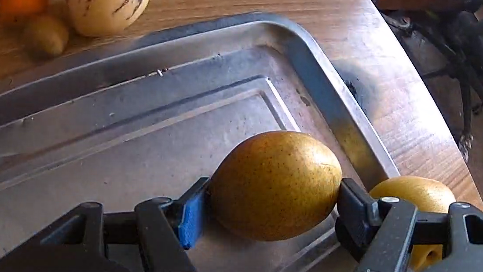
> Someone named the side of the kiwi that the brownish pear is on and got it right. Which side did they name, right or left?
right
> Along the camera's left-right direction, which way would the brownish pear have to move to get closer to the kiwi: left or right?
left
